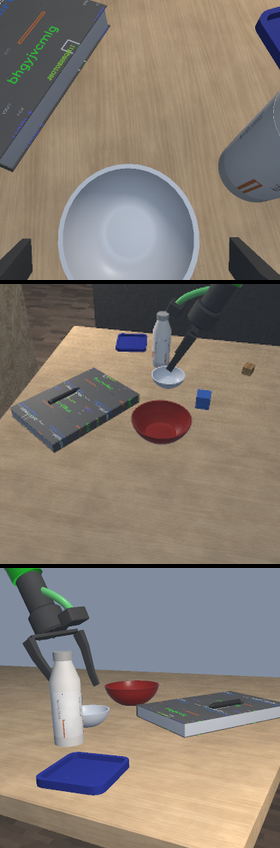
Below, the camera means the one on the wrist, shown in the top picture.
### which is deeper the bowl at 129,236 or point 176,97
Point 176,97.

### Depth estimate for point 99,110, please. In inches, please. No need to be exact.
Its depth is about 8 in.

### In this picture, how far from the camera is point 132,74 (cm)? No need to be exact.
22 cm.

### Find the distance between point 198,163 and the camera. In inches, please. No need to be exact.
Roughly 7 in.

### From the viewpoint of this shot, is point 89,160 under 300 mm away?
Yep

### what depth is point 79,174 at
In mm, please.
I'd estimate 186 mm.

